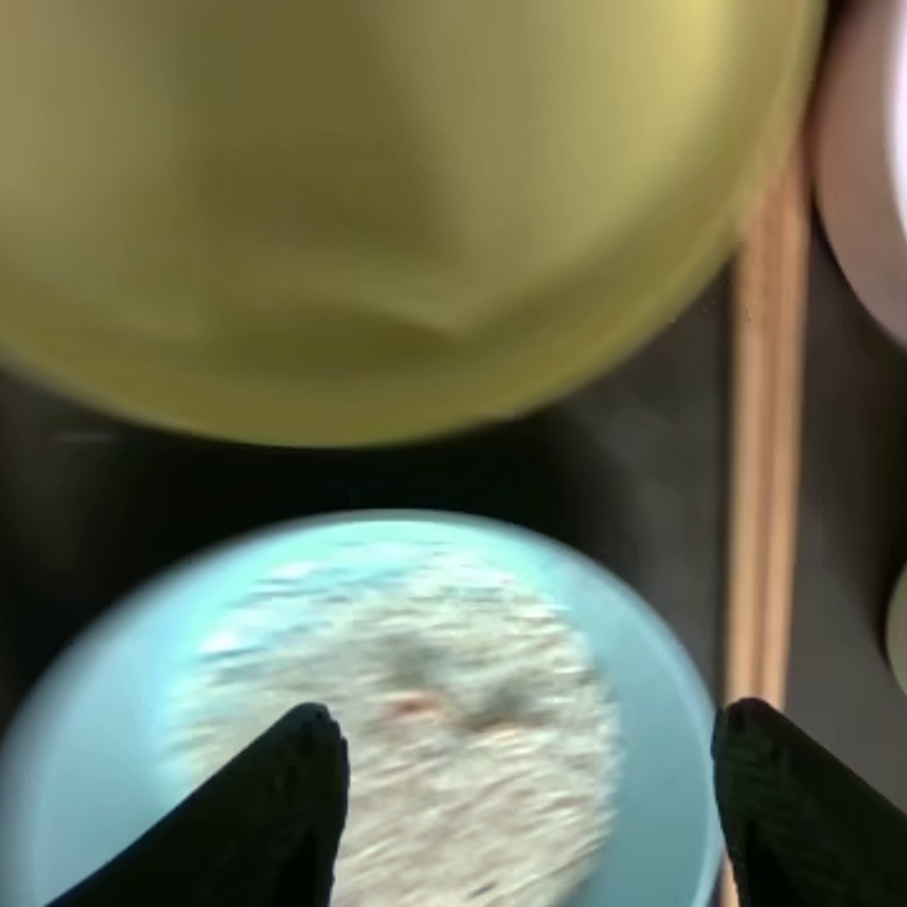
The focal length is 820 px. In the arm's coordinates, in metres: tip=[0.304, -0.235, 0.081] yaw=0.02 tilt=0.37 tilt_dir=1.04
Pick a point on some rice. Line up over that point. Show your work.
Rice: at (404, 633)
Where the gripper would land: (442, 568)
Offset right in the picture: about -0.007 m
Offset up in the picture: about -0.015 m
Picture right, in the arm's axes = (cos(yaw), sin(yaw)) = (cos(0.02), sin(0.02)) = (1.000, 0.020)
Picture up, in the arm's axes = (-sin(yaw), cos(yaw)) = (-0.020, 1.000)
Move = offset right * picture right + offset up * picture up = -0.007 * (1.000, 0.020) + (-0.015) * (-0.020, 1.000) = (-0.007, -0.015) m
Goal = tip + move = (0.304, -0.235) + (-0.007, -0.015) = (0.297, -0.250) m
Length of the move = sqrt((-0.007)^2 + (-0.015)^2) = 0.017 m
Already lined up (within 0.02 m)? 0.017 < 0.02, so yes
